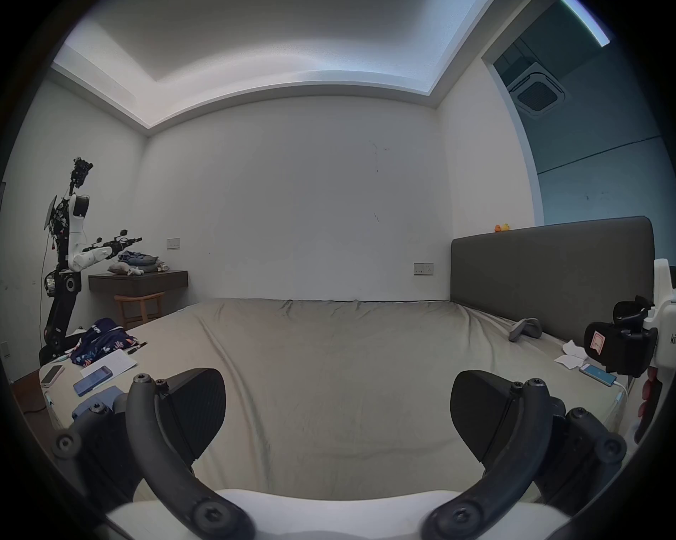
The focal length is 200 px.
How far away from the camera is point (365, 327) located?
95.3 centimetres

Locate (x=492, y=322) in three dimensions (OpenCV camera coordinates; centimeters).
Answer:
(82.1, 27.7, 84.8)

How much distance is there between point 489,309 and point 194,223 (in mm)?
2314

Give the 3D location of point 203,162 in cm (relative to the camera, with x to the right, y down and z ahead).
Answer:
(-122.3, -98.2, 141.1)

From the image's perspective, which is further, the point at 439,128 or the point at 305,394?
the point at 439,128

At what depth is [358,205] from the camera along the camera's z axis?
149.0cm

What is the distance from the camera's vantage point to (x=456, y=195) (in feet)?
4.674

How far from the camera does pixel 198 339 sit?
0.689 m

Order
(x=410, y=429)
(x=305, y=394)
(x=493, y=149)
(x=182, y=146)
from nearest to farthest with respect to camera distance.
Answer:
(x=410, y=429) < (x=305, y=394) < (x=493, y=149) < (x=182, y=146)

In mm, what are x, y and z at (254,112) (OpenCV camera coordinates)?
(-774, -1471, 1404)

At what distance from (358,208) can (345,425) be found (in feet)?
4.624

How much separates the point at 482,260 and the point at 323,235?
1.134 metres

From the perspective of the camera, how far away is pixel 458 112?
3.723 ft

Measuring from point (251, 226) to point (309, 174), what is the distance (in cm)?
61.2

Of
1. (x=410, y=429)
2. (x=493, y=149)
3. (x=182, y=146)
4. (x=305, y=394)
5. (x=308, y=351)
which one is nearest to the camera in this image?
(x=410, y=429)

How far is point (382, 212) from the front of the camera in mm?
1498

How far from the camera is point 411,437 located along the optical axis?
280mm

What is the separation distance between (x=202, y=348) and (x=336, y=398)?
0.538 m

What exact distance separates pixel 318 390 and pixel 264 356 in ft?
0.847

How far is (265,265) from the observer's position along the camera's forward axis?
149.2 cm

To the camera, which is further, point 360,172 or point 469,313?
point 360,172

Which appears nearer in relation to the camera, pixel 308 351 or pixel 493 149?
pixel 308 351

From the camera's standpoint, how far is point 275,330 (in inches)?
34.42
